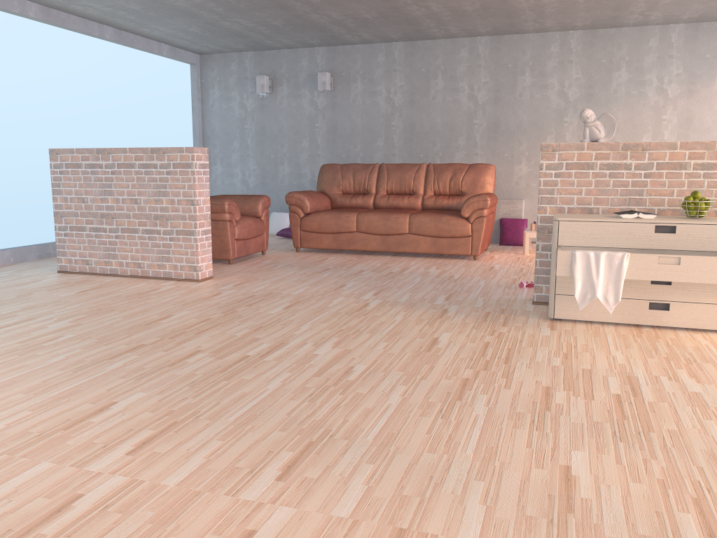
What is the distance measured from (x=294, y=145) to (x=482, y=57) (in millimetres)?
2690

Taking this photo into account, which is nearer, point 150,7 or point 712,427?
point 712,427

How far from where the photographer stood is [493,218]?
669cm

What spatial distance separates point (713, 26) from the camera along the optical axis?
6700 mm

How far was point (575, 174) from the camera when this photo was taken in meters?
3.94

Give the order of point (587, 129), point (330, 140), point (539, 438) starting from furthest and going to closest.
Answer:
1. point (330, 140)
2. point (587, 129)
3. point (539, 438)

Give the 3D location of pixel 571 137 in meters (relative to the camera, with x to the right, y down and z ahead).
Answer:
(2.51, -1.55, 7.31)

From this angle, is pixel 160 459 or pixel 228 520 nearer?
pixel 228 520

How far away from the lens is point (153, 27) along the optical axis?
7024 millimetres

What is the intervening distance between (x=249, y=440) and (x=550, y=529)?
3.21 ft

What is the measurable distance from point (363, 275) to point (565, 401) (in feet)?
9.80

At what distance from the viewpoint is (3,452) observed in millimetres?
1962

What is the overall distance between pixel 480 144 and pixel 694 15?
2.56m

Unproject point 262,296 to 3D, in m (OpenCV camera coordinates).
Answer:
(-0.68, 0.20, 4.38)

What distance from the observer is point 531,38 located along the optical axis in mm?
7292

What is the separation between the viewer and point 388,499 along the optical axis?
1687 mm

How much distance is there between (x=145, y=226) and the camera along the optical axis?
5029 millimetres

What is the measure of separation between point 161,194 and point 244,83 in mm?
4087

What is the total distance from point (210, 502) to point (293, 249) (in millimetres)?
5443

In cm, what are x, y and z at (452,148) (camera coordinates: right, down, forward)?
(118, -150, 776)

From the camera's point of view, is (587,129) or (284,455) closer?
(284,455)

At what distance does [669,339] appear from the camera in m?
3.29

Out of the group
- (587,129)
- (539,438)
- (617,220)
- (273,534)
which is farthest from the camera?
(587,129)
